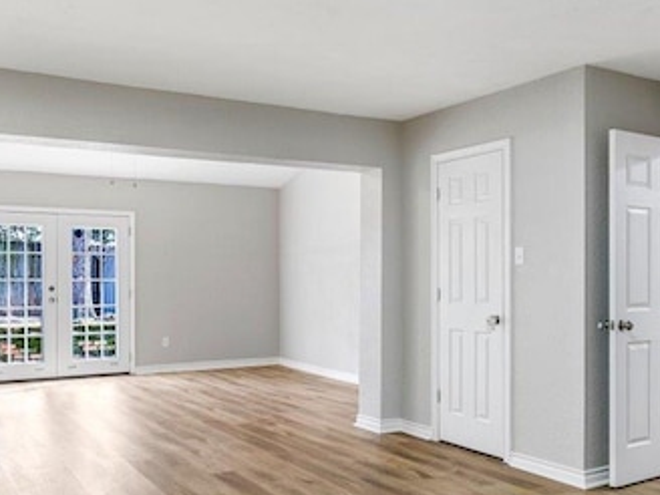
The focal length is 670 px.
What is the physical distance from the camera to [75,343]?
813 cm

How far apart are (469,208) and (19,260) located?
5.59 metres

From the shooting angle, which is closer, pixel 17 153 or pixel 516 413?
pixel 516 413

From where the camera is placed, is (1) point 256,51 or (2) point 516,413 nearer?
(1) point 256,51

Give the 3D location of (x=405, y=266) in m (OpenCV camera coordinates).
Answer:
(0.61, 0.17, 5.60)

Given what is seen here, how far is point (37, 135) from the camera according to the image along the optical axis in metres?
4.04

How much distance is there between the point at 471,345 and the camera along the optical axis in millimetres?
4918

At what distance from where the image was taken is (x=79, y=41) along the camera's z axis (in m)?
3.56

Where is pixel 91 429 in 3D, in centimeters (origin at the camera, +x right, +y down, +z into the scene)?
(-196, 149, 528)

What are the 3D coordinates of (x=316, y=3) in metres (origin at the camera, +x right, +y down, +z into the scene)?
(-0.07, -1.14, 3.21)

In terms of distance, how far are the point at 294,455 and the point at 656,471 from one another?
230cm

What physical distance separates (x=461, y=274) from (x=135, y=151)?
8.19 feet

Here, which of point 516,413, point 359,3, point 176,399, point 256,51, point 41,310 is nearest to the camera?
point 359,3

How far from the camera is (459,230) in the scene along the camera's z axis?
506 centimetres

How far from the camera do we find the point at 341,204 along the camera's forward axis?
8.41m

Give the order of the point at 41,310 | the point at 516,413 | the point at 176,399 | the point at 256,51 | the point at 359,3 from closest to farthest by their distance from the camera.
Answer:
1. the point at 359,3
2. the point at 256,51
3. the point at 516,413
4. the point at 176,399
5. the point at 41,310

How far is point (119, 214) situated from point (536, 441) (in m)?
6.04

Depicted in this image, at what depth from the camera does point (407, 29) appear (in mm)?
3576

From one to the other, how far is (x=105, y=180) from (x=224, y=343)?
2716 millimetres

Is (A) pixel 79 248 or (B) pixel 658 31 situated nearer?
(B) pixel 658 31

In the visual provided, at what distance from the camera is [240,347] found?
9.35 m

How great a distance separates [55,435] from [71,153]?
3567 mm

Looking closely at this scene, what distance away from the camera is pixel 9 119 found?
3949mm
